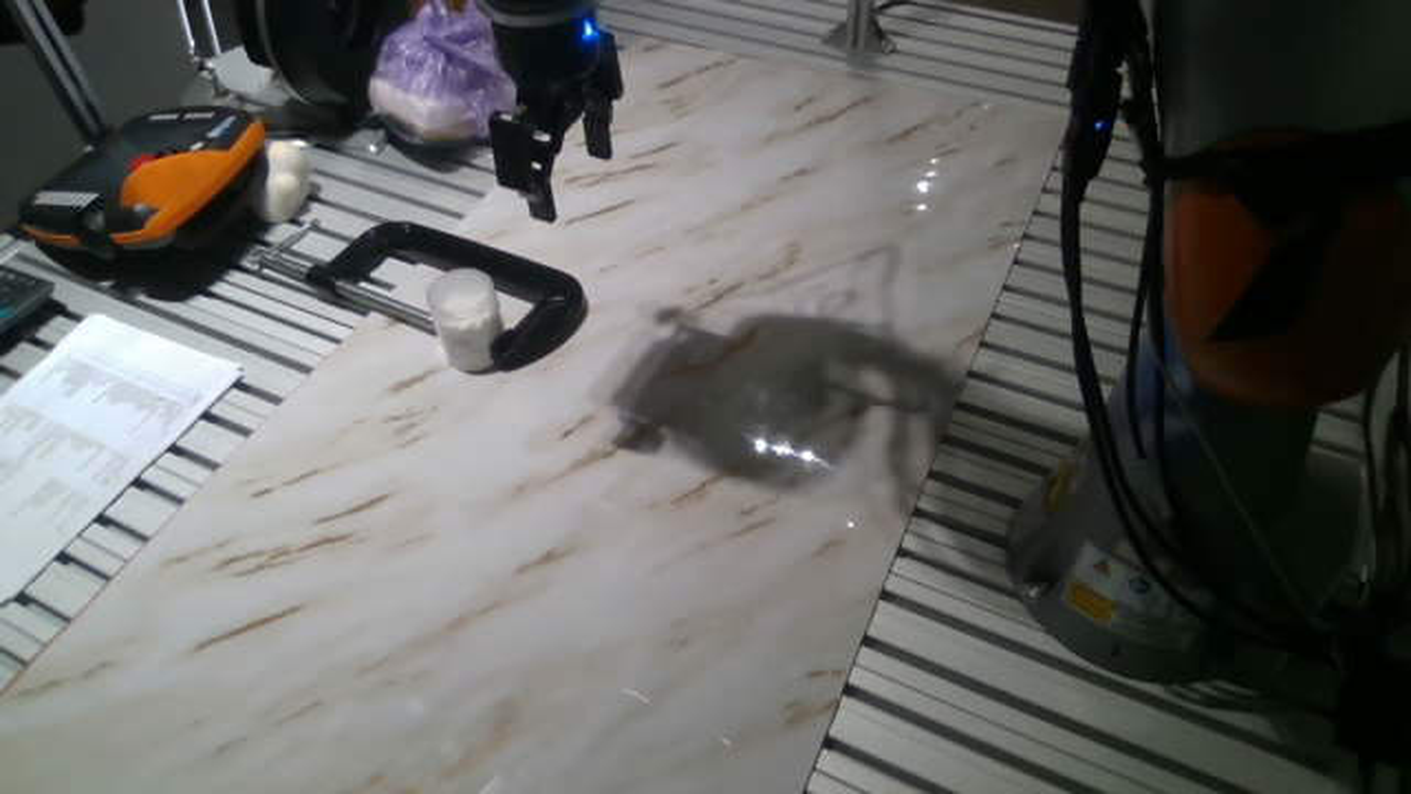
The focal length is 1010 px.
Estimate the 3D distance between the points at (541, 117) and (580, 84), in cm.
4.6
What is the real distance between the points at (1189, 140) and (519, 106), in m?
0.451
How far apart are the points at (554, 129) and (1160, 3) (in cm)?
42.7
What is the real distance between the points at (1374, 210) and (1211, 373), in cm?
10.5
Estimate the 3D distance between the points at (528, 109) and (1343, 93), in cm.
50.8
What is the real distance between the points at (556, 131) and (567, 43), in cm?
7.1
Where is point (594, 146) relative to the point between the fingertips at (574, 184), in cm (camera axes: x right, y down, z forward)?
1.4, -3.6, 2.0
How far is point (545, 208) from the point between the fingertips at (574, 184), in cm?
5.2
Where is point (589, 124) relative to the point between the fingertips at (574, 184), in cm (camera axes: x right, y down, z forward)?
1.2, -5.0, 0.5
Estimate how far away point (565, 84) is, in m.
0.758
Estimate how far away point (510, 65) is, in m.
0.723
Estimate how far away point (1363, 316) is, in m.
0.469
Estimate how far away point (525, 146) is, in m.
0.733
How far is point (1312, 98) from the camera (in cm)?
44.6
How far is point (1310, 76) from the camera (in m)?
0.444
